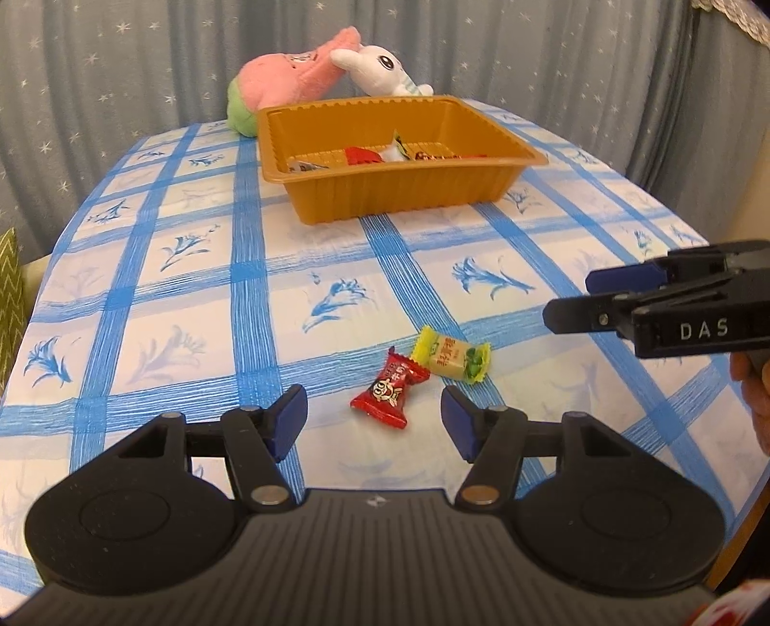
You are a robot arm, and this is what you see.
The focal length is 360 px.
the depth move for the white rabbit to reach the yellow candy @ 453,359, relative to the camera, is closer
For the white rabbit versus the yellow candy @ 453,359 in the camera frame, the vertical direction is up.
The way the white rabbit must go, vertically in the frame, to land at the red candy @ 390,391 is down.
